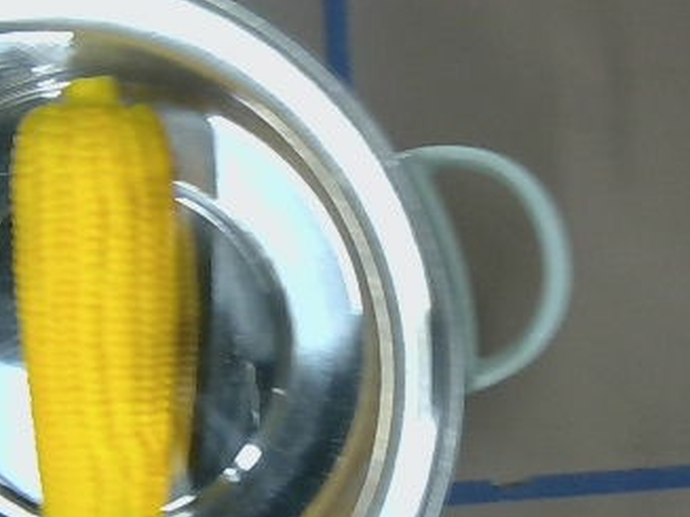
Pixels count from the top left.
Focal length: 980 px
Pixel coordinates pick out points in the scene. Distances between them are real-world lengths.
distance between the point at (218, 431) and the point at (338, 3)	176 mm
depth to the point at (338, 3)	396 mm
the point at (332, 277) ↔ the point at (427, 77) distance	102 mm
